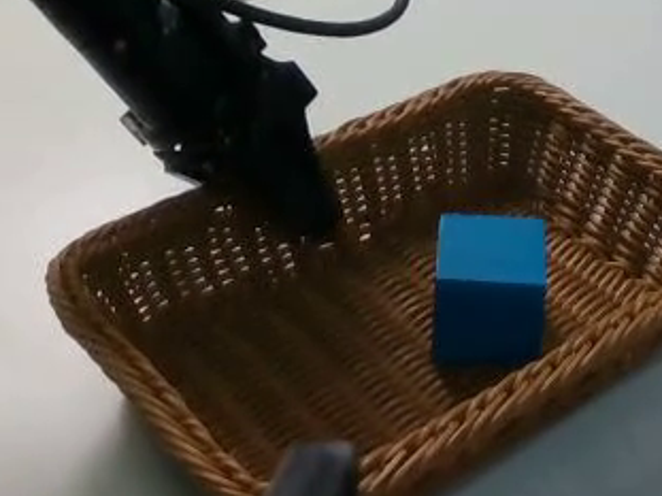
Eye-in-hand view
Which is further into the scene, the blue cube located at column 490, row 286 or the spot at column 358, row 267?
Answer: The spot at column 358, row 267
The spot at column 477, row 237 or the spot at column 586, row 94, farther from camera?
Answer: The spot at column 586, row 94
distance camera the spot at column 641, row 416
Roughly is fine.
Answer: 24 inches
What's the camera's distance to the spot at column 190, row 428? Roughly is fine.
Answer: 20 inches
